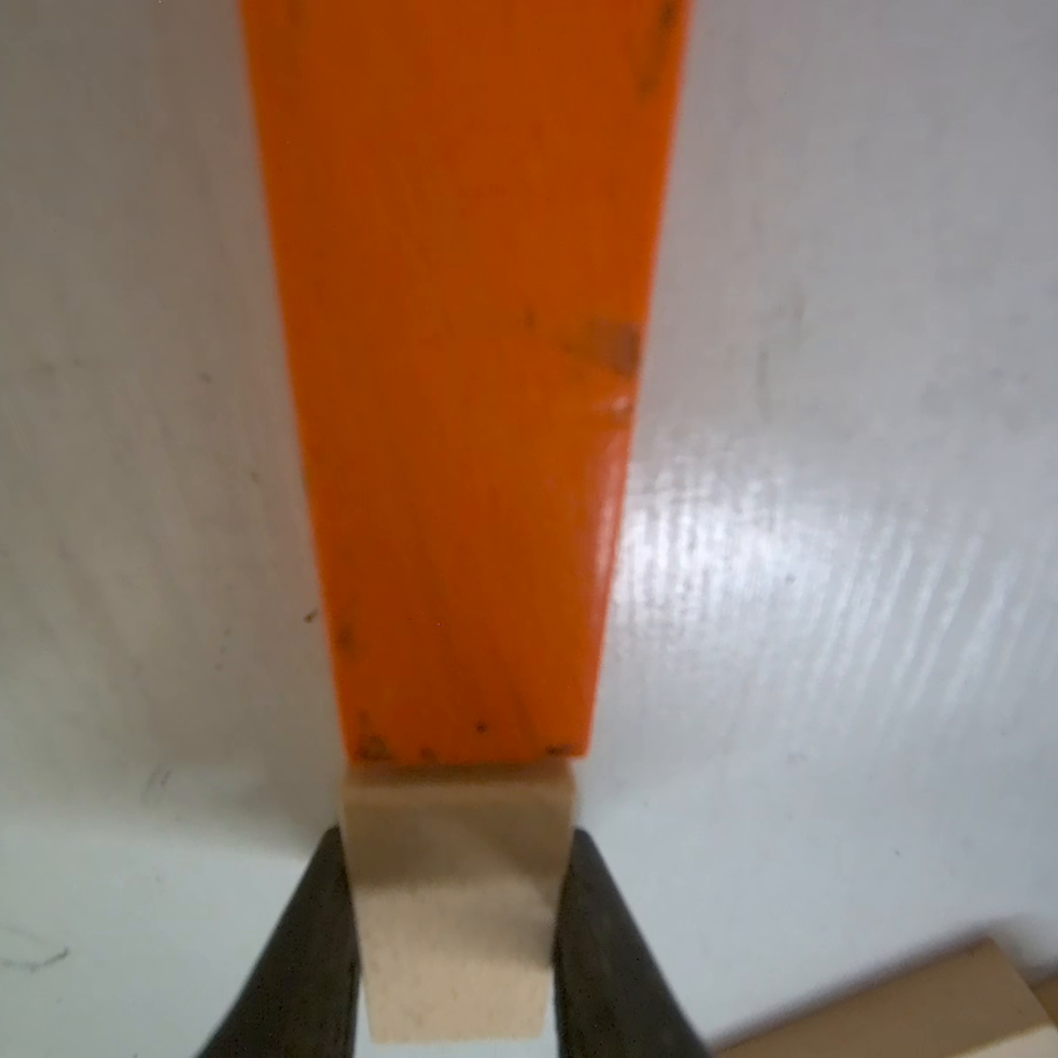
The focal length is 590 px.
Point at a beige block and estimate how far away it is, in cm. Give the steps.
Location: (457, 839)
Edges: (355, 906), (557, 899)
Size in pixels = √((557 − 355)² + (906 − 899)²) = 202 px
True size ≈ 2.7 cm
Depth = focal length × true size / size in pixels = 590 × 2.7 / 202 = 7.9 cm
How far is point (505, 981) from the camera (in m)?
0.087
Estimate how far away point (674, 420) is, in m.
0.063
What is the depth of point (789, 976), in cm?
11.9
